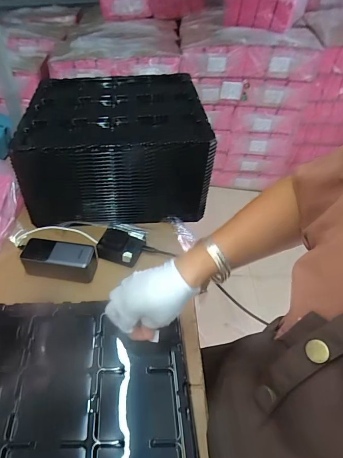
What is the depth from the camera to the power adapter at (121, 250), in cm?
60.6
